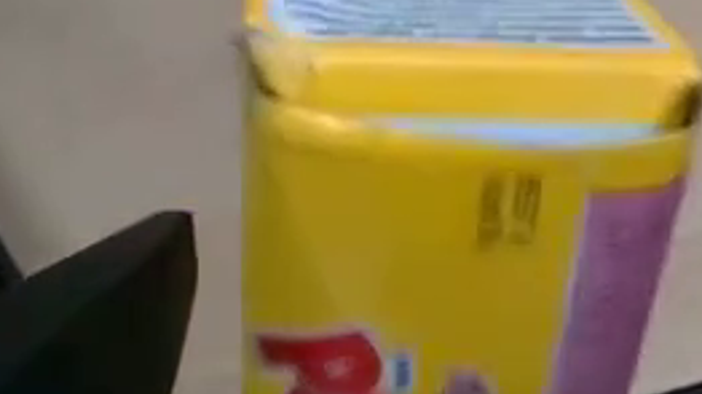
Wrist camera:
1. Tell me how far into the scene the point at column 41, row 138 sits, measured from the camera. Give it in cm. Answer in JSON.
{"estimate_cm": 22.2}
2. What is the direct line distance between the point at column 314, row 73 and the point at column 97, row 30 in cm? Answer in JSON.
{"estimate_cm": 14.8}
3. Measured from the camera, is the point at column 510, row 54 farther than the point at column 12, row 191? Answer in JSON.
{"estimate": false}
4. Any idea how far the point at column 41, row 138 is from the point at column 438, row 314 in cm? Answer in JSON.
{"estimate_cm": 16.6}
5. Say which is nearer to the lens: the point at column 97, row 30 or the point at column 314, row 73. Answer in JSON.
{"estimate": "point at column 314, row 73"}
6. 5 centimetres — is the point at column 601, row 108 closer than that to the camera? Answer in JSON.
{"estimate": false}
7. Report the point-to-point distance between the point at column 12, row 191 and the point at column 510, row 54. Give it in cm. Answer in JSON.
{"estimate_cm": 18.7}
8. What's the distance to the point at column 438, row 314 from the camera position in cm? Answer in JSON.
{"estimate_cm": 8.2}
